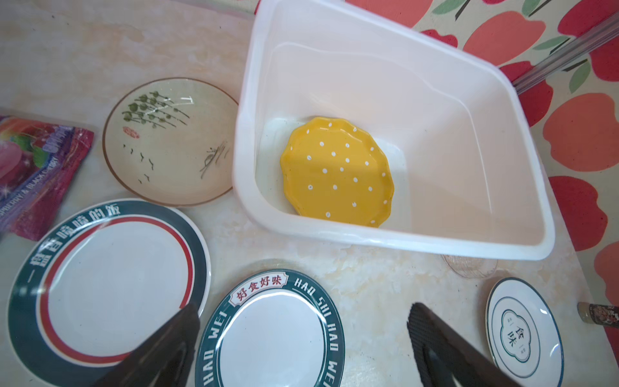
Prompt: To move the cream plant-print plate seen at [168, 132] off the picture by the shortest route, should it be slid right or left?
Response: left

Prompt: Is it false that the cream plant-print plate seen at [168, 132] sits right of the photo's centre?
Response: yes

